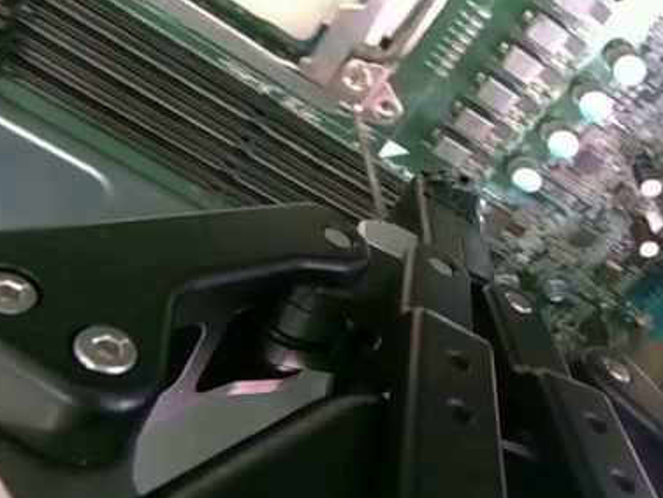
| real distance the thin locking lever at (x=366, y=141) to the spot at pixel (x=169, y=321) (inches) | 5.2 |
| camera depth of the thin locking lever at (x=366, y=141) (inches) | 8.1 |
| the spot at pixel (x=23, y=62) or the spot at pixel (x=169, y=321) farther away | spot at pixel (x=23, y=62) |
